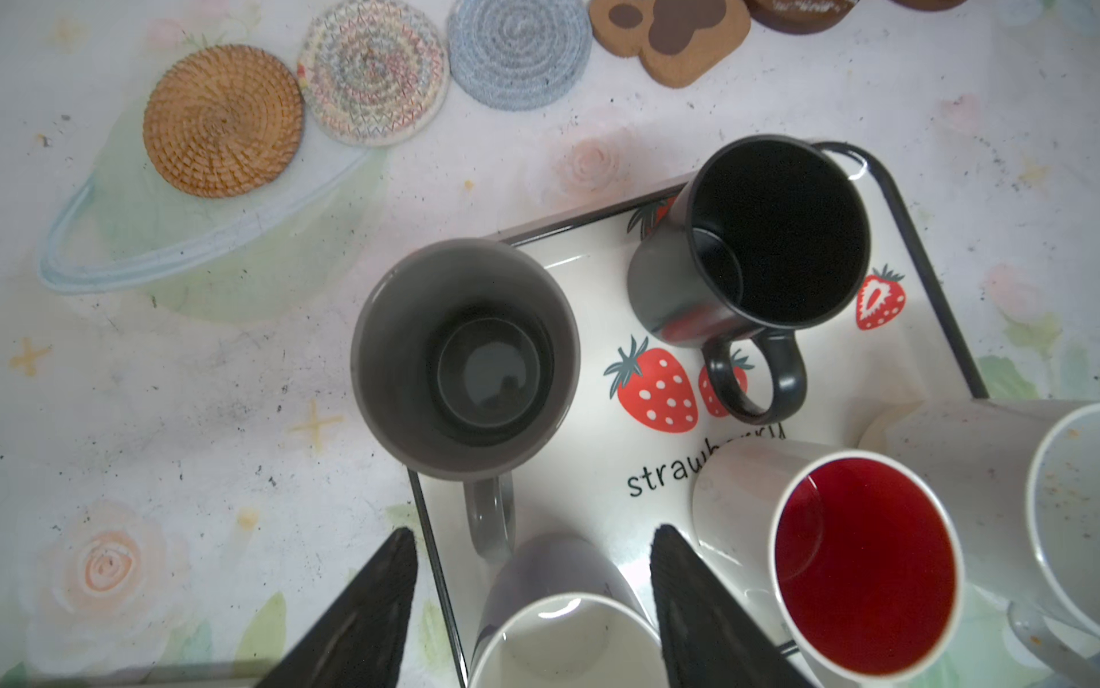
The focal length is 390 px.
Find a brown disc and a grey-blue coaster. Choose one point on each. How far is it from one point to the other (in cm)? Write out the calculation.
Brown disc: at (223, 110), depth ~ 26.7 cm
Grey-blue coaster: at (521, 44), depth ~ 28.0 cm
Gap across the image ~ 21.2 cm
Depth gap = 28.0 - 26.7 = 1.3 cm
Straight-line distance = sqrt(gap across the image**2 + depth gap**2) = sqrt(21.2**2 + 1.3**2) = 21.2 cm
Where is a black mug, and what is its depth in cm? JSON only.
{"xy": [750, 264], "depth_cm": 24.2}
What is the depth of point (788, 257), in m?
0.210
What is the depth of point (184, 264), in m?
0.256
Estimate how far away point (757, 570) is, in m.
0.167
